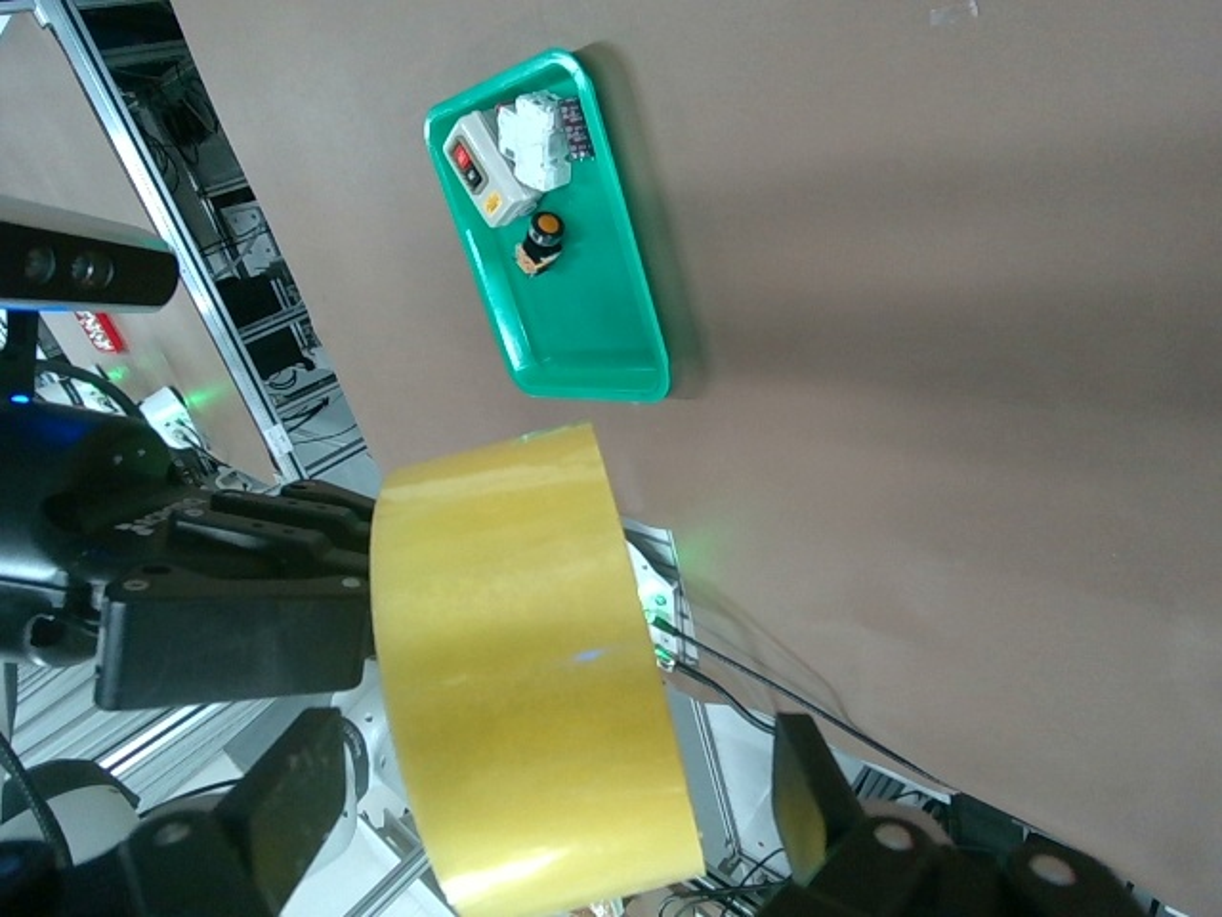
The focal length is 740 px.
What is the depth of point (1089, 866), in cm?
9.6
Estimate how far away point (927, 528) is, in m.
0.641
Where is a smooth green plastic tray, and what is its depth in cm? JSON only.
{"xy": [575, 325], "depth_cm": 82.3}
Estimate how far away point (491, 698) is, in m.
0.138
